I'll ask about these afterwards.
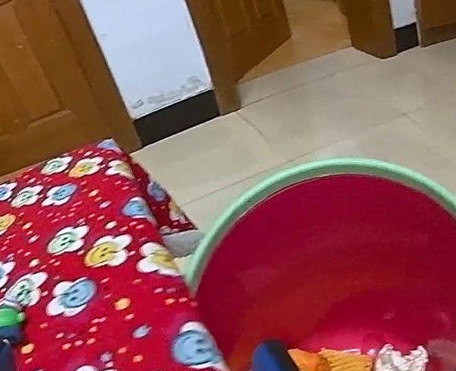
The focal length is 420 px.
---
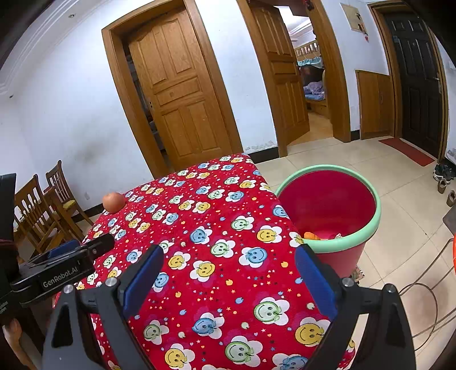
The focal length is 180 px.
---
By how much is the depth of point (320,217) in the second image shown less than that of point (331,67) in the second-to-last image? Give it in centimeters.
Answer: 150.0 centimeters
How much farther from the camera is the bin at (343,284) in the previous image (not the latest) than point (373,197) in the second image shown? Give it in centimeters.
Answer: 15.6 centimeters
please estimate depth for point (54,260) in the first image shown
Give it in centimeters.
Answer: 31.9 centimeters
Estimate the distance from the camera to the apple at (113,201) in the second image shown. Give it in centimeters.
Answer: 46.2 centimeters
